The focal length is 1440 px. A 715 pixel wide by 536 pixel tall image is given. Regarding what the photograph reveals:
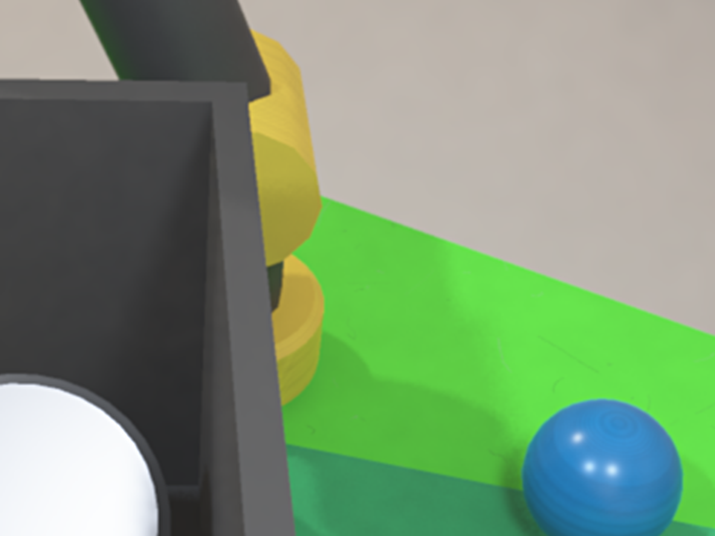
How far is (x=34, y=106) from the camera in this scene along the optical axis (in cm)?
41.5

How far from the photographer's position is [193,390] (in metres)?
0.495

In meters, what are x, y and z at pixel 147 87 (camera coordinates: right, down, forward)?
(-0.062, -0.053, 0.423)

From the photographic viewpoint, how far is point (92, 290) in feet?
1.513

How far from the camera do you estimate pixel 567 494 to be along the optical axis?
0.491 m

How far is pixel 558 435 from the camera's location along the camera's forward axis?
500mm

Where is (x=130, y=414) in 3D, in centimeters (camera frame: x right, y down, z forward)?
(-7.9, 5.1, 49.9)

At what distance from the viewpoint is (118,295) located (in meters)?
0.464

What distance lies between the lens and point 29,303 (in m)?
0.461

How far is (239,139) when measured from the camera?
407 mm

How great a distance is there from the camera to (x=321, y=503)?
0.530 metres
